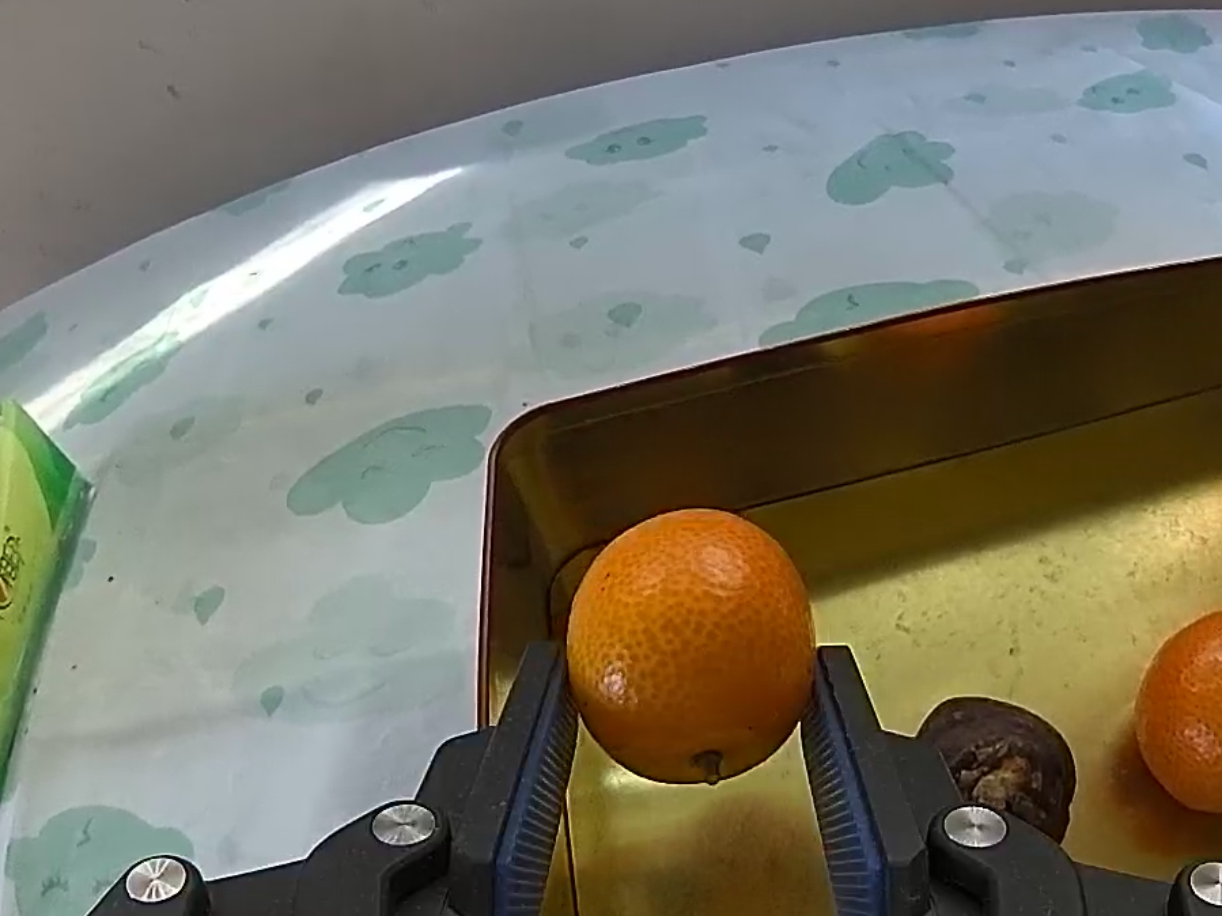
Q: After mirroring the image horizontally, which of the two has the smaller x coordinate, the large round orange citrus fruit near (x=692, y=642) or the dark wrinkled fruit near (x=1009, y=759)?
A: the dark wrinkled fruit
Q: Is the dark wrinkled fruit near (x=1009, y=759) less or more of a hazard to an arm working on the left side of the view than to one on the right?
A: less
